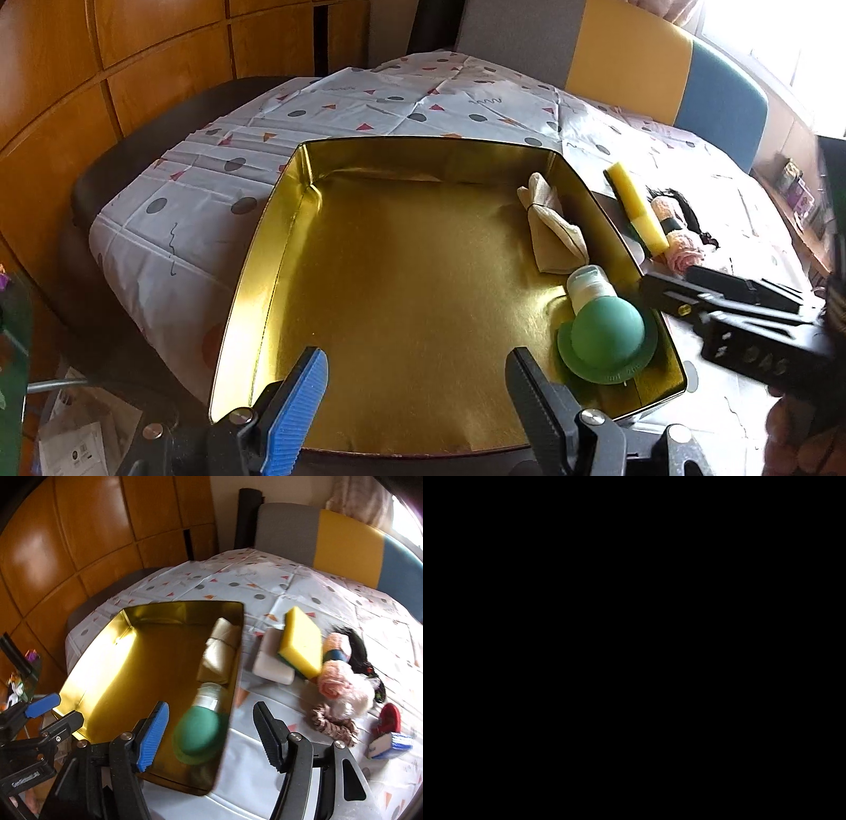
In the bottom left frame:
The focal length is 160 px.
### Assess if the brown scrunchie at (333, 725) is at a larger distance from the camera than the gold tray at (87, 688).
No.

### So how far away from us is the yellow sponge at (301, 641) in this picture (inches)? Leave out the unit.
8

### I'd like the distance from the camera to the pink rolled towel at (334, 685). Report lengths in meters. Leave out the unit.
0.16

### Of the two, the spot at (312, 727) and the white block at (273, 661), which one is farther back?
white block at (273, 661)

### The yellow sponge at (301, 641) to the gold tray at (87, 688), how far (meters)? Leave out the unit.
0.37

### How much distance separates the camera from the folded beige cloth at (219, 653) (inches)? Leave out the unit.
8

